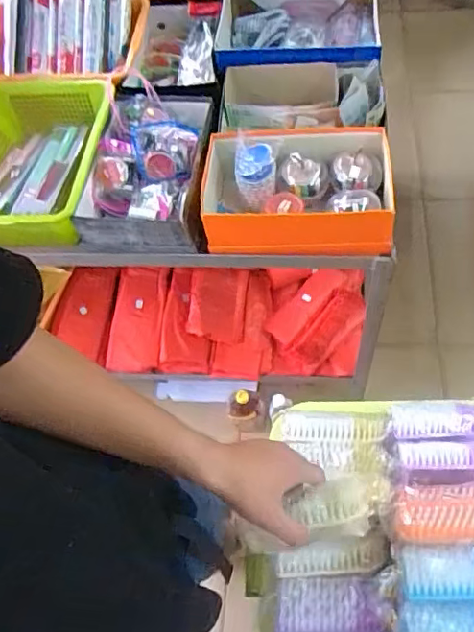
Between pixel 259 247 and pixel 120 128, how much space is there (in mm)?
367

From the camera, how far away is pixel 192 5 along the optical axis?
4.031 feet

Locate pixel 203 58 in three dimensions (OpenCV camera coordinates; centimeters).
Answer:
(-6.4, -56.5, 117.3)

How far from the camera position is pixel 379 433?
0.727 m

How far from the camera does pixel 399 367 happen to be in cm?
163.6

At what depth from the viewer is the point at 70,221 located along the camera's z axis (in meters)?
0.948

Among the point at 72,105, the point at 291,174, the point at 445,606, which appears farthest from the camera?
the point at 72,105

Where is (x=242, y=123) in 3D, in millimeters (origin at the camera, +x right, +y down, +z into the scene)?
(18, -381, 1045)

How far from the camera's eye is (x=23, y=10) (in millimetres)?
1189

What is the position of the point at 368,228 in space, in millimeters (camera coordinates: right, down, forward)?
(226, -148, 868)

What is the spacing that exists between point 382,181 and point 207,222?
0.328m

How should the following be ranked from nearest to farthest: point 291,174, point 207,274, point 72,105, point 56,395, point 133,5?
point 56,395
point 291,174
point 72,105
point 133,5
point 207,274

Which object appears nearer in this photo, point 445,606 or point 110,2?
point 445,606

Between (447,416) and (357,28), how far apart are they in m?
0.941

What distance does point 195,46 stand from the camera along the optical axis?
1.189 metres

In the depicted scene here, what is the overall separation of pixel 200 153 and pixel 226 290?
557 mm

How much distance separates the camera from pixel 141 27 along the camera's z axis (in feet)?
4.080

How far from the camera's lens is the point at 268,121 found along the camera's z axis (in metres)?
1.024

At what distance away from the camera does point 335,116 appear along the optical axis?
98.7 cm

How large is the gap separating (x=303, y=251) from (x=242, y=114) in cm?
31.1

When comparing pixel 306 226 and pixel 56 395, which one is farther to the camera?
pixel 306 226

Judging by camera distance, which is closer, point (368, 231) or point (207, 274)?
point (368, 231)

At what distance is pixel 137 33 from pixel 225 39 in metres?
0.200
